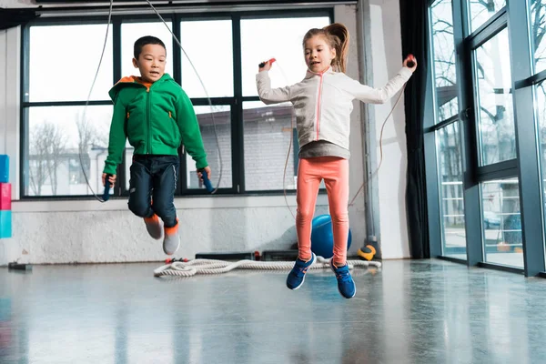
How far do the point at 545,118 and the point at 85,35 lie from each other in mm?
5367

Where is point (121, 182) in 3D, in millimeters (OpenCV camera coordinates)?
(-1832, 6, 6438)

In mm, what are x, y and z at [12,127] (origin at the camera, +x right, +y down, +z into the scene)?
(-3171, -658, 6477)

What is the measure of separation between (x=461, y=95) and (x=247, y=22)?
2.98 metres

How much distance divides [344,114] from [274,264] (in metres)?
2.54

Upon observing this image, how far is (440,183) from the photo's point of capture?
5742mm

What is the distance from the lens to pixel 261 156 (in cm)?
650

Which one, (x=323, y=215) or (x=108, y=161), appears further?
(x=323, y=215)

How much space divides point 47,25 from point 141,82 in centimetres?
438

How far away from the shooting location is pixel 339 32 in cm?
261

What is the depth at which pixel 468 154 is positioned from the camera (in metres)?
4.77

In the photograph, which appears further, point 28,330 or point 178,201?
point 178,201

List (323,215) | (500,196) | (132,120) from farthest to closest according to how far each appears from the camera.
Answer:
1. (323,215)
2. (500,196)
3. (132,120)

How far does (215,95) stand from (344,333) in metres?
4.82

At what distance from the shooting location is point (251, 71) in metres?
6.59

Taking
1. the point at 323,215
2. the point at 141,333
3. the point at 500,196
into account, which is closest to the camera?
the point at 141,333

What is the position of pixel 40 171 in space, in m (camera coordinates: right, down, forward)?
(-2.86, -0.13, 6.54)

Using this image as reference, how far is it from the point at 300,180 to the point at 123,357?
1116 mm

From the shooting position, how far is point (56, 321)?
2.58 m

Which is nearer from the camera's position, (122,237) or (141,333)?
(141,333)

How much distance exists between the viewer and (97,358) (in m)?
1.86

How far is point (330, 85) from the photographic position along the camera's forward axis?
2551 mm

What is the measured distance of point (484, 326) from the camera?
2.24 m
